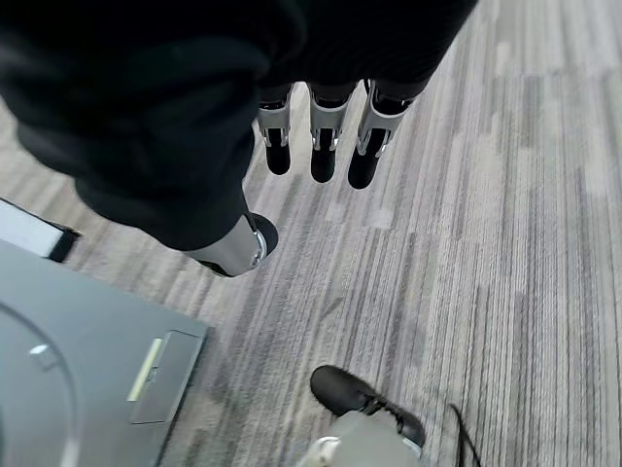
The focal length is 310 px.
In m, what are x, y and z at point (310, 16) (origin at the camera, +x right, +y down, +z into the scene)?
(0.002, -0.045, 0.060)

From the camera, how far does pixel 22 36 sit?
3.9cm

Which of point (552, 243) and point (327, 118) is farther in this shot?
point (552, 243)

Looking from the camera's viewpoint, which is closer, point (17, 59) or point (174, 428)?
point (17, 59)

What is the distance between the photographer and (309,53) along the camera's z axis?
0.069 meters

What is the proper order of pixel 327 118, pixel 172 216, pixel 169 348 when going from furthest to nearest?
pixel 169 348 → pixel 327 118 → pixel 172 216

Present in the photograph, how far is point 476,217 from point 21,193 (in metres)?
1.296

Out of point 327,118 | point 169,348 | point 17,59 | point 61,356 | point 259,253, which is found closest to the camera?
point 17,59

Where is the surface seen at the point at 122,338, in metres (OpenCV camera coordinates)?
(-0.238, 0.125, 0.414)

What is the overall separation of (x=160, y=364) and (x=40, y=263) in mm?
245

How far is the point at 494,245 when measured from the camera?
1.814ft

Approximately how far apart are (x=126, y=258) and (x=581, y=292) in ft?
2.931

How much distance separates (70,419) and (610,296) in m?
0.778

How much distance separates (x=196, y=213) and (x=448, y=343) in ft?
1.759

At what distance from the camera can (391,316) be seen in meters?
0.537

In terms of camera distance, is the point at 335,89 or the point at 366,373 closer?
the point at 335,89

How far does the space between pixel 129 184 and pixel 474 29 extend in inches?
41.18

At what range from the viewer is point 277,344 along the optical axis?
1.821 feet

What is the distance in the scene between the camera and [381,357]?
0.512 m

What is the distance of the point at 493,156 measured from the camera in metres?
0.634

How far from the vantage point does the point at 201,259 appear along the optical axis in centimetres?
8.6

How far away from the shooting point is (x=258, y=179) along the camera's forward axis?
74.3 cm

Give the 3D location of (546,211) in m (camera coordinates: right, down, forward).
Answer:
(0.453, -0.063, 0.555)
